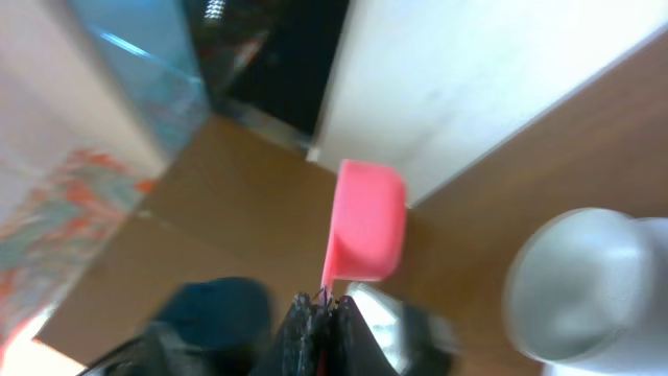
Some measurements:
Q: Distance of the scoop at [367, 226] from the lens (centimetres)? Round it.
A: 11 centimeters
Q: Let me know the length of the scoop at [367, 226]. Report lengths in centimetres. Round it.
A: 4 centimeters
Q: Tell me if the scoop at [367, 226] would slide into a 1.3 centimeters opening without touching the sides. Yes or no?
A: no
